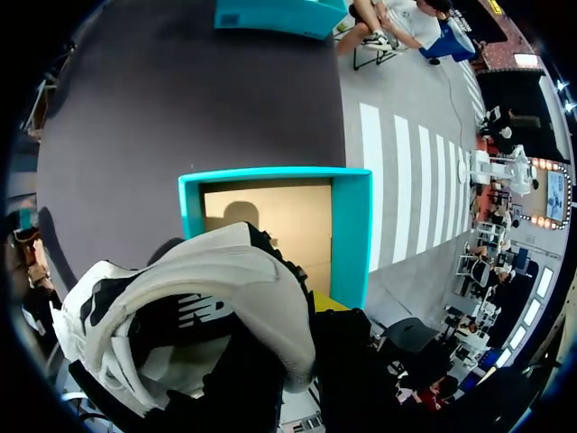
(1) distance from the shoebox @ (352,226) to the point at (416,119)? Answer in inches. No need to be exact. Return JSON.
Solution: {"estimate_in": 78}
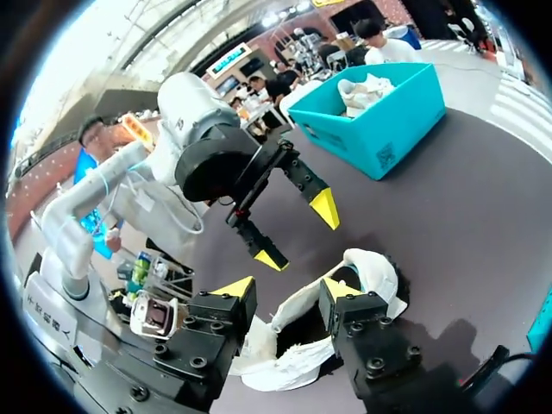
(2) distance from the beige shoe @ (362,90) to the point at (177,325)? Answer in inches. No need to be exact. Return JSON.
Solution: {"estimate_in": 78}
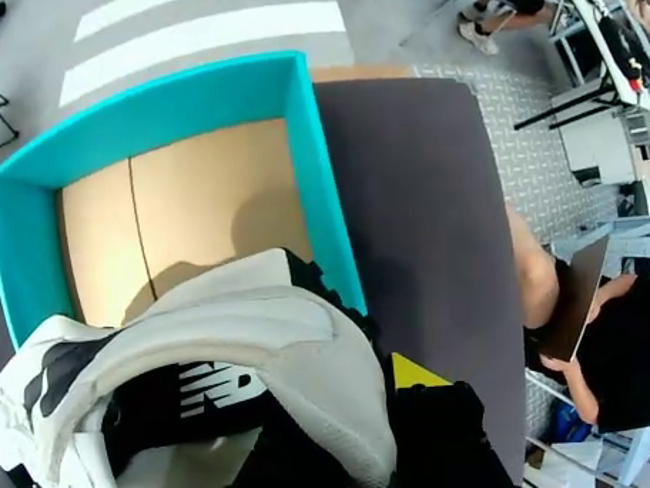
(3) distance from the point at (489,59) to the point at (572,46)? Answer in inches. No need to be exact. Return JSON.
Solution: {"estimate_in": 45}
